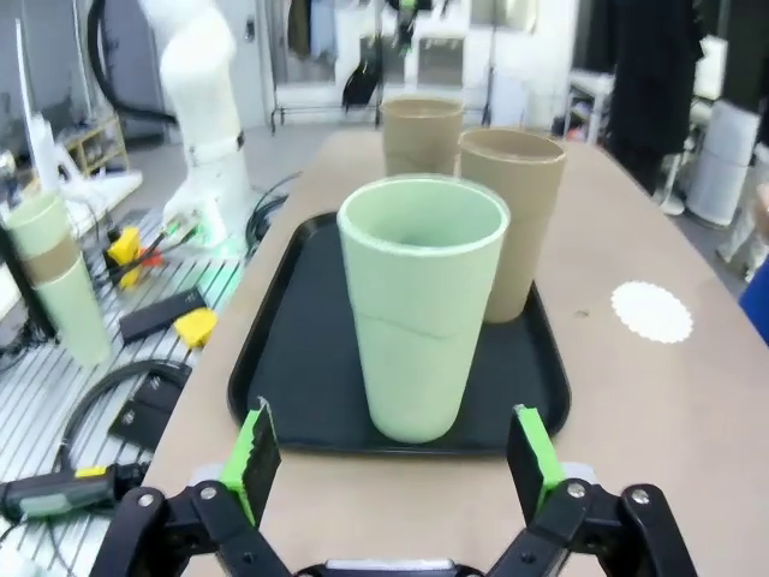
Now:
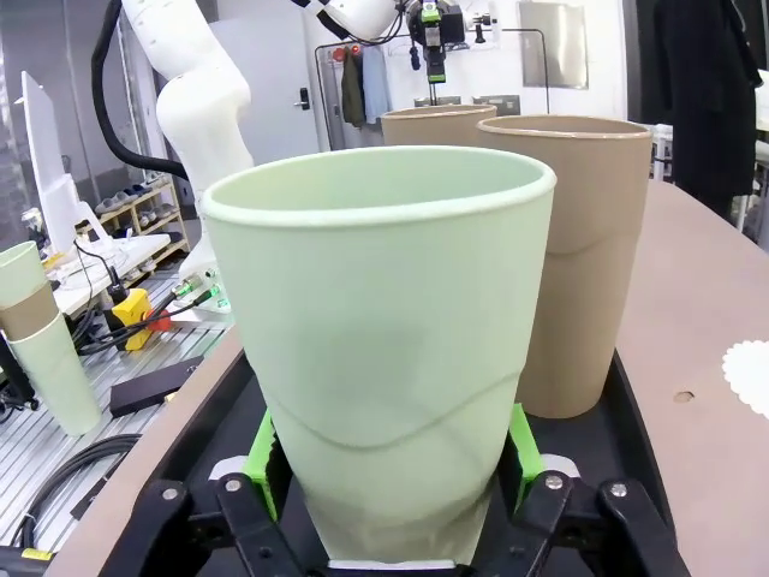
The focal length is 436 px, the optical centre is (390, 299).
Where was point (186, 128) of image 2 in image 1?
[187, 85]
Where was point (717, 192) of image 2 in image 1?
[650, 148]
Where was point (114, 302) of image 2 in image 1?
[110, 242]
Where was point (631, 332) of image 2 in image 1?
[549, 271]
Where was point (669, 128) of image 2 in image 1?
[610, 83]
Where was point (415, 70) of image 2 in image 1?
[362, 8]
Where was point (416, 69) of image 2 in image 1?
[364, 7]
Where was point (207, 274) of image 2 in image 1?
[193, 214]
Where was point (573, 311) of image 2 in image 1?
[509, 258]
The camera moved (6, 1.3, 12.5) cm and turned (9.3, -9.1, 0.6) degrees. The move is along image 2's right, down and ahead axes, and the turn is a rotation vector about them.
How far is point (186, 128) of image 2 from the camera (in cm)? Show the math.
In image 1: (187, 85)
Lens distortion: too large to triangulate
Depth by eye ≈ 52.0 cm
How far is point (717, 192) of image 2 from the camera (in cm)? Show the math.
In image 1: (650, 148)
Lens distortion: too large to triangulate
Depth by eye ≈ 153.1 cm
